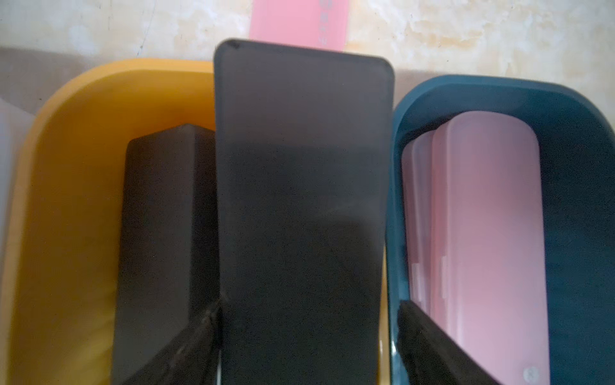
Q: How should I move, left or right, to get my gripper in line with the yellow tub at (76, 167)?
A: left
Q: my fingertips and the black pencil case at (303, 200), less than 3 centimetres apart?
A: No
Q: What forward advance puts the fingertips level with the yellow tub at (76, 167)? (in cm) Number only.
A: 3.9
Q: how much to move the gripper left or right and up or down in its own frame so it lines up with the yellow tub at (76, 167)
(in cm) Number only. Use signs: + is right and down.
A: (-11.7, -4.9)
